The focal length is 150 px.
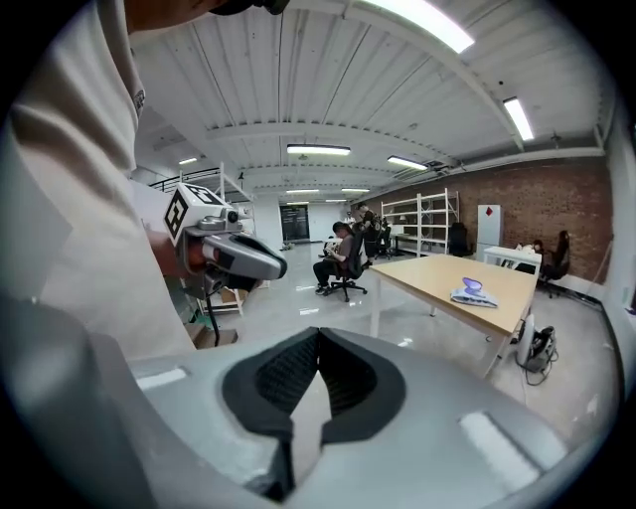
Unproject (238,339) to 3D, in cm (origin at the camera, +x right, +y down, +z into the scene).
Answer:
(-91.5, 97.9, 144.3)

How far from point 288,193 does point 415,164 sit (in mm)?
4268

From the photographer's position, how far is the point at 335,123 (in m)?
2.18

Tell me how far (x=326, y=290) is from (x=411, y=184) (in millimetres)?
5335

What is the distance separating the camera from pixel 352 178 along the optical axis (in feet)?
16.99

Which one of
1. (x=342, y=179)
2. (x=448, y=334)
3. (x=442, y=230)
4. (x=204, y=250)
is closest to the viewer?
(x=204, y=250)

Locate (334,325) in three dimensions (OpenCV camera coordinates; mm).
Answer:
(188, 862, 1678)

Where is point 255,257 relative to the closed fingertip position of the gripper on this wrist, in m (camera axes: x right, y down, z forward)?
(-0.063, -0.048, 0.053)

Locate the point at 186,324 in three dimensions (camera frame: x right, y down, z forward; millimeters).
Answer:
(-1555, 839, 1319)

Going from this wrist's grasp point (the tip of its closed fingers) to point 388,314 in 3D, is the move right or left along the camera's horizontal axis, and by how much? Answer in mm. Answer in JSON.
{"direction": "right", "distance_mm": 901}

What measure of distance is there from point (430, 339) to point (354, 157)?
428.0 cm

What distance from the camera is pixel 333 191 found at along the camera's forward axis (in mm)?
5541

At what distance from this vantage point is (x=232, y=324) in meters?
1.71

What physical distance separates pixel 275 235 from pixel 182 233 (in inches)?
230.28

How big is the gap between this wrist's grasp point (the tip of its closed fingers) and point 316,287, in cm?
273.3

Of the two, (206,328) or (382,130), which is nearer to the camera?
(206,328)

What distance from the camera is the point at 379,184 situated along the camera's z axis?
552.7 cm

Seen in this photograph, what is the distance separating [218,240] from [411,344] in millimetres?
1741

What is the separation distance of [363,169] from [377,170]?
0.54m

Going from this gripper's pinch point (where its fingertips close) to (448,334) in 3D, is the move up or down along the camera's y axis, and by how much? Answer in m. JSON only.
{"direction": "down", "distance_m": 0.817}

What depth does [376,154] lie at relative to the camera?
11.170 feet

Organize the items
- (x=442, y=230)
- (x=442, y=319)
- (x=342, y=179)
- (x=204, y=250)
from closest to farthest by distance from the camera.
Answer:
(x=204, y=250), (x=442, y=319), (x=442, y=230), (x=342, y=179)

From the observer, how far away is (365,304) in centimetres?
205.8

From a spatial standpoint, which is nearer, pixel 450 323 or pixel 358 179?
pixel 450 323

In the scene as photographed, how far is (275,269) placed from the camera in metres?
0.17

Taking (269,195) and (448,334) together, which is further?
(269,195)

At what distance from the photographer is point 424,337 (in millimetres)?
1248
